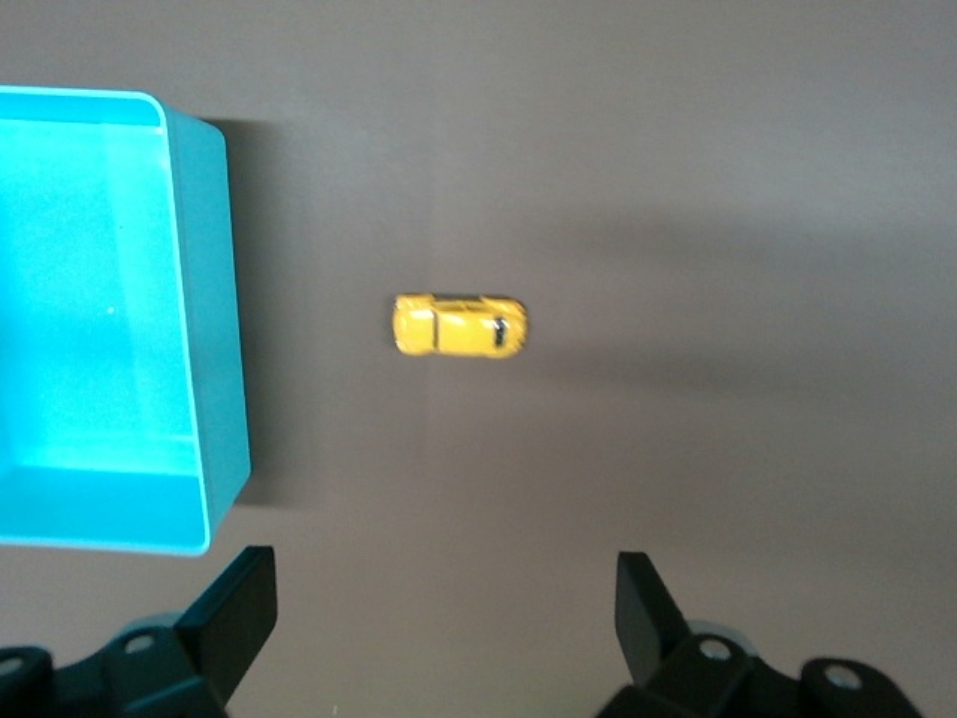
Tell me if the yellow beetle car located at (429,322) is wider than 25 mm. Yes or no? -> yes
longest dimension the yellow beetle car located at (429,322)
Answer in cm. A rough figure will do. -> Probably 11 cm.
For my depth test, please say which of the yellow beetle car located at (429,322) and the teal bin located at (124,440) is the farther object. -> The teal bin is deeper.
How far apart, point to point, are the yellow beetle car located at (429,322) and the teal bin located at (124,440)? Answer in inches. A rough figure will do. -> Best guess: 12 in.
